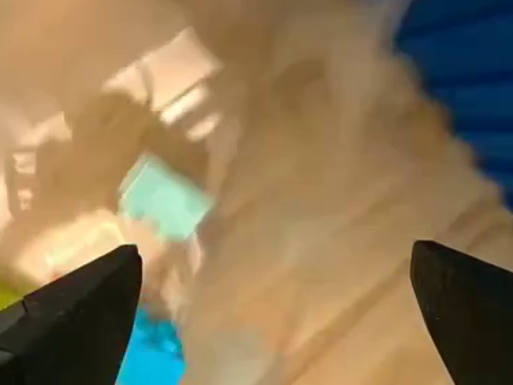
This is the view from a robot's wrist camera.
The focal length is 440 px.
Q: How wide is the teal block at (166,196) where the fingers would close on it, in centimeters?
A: 2.9 centimeters.
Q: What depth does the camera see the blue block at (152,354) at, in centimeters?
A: 20.5 centimeters.
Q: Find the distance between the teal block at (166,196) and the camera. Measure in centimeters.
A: 21.5 centimeters.
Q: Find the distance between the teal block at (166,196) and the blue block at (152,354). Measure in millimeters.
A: 74 millimeters.
